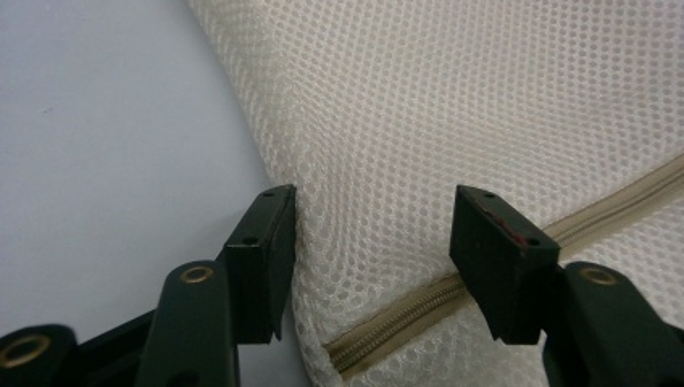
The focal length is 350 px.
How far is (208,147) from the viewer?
0.418 ft

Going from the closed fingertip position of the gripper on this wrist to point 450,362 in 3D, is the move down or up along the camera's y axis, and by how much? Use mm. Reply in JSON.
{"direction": "down", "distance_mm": 36}

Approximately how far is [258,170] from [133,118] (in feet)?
0.18

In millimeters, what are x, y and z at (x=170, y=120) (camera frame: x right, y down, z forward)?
(-64, -27, 131)

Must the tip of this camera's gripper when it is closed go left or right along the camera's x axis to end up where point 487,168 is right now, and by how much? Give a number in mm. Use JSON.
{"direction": "right", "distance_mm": 42}

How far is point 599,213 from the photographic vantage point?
4.62 inches

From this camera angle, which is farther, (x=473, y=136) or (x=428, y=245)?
(x=473, y=136)

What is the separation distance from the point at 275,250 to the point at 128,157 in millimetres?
82

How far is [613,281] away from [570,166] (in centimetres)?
7.8

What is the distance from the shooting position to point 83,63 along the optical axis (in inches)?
5.42

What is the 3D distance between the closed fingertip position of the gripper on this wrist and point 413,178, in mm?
18

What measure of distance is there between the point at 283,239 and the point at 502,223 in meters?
0.05

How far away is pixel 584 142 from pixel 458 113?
0.05 meters

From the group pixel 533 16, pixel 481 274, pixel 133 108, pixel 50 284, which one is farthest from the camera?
pixel 533 16

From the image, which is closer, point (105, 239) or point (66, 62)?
point (105, 239)

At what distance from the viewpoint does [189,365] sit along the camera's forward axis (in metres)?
0.05

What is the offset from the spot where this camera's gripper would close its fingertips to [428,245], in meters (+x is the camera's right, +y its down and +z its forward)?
(0.015, 0.009, -0.012)

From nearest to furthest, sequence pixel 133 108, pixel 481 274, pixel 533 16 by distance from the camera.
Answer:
1. pixel 481 274
2. pixel 133 108
3. pixel 533 16

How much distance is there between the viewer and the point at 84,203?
0.372ft

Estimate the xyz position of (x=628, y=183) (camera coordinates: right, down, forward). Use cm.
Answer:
(10.5, -0.4, 12.7)

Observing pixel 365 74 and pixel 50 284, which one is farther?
pixel 365 74

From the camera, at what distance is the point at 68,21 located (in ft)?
0.48

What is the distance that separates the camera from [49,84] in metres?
0.13

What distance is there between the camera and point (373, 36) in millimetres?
150

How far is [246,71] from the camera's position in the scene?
126mm

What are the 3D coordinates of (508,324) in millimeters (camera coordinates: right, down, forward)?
(34, 27, 71)

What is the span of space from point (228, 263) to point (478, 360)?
0.223ft
